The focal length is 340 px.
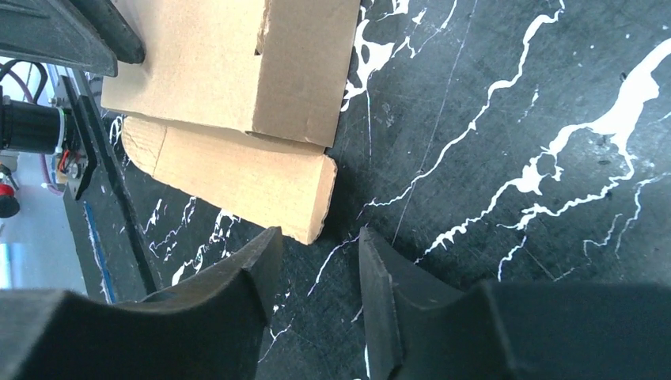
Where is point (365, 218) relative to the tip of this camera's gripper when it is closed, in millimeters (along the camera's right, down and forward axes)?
(22, -6, 11)

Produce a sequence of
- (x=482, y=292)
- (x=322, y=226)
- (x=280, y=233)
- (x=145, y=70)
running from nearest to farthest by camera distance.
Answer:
1. (x=482, y=292)
2. (x=280, y=233)
3. (x=322, y=226)
4. (x=145, y=70)

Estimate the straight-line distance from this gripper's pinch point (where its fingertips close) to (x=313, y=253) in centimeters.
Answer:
3.4

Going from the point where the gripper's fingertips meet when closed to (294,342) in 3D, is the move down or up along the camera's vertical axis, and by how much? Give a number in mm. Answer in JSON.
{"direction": "down", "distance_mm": 63}

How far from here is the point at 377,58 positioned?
16.0 centimetres

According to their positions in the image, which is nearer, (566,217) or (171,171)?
(566,217)

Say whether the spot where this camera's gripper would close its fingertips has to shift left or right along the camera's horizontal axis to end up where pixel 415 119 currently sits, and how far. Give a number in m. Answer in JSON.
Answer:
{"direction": "right", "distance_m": 0.042}

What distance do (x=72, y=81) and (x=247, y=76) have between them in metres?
0.490

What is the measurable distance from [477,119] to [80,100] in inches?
20.48

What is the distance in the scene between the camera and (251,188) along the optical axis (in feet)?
0.678

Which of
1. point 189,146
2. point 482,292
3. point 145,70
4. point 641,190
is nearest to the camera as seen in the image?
point 482,292

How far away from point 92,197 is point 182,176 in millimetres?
231

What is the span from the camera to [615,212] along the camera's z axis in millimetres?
104

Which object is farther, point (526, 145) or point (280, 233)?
point (280, 233)

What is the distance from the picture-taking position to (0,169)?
716 mm

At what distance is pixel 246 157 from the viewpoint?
0.211m

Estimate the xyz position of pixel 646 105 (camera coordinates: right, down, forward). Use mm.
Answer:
(92, -26, 101)

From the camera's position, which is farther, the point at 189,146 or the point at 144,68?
the point at 189,146

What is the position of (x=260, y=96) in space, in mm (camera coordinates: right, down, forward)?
(-30, -39, 136)

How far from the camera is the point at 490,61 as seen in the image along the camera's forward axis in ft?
0.422

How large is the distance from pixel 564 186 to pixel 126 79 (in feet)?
0.817

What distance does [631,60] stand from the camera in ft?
0.339

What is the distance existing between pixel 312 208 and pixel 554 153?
106 millimetres

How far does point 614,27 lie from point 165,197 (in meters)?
0.297

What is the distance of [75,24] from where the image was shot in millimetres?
170

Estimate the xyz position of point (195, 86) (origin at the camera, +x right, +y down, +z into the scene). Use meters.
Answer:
(-0.068, -0.052, 0.165)

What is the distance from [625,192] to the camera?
0.103 metres
